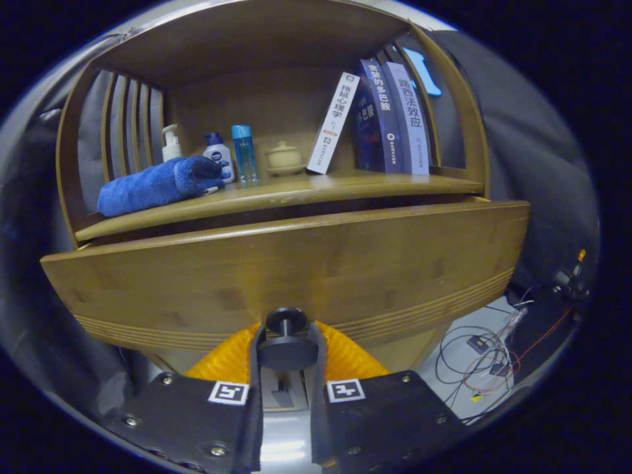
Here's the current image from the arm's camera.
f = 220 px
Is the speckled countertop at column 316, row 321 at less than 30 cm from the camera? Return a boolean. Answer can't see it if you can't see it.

can't see it

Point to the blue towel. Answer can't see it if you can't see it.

column 153, row 185

